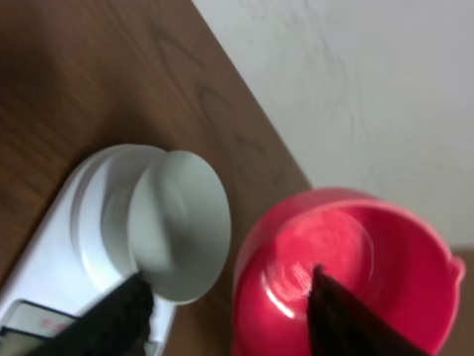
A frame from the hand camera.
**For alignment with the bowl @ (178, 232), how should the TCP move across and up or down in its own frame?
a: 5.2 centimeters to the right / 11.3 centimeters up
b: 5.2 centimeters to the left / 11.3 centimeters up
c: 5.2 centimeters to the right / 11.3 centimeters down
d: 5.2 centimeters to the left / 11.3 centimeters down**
d

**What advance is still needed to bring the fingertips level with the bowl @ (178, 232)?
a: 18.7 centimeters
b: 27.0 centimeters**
a

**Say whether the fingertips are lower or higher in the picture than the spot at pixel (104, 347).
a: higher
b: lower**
a

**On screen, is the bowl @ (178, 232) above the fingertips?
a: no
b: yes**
b

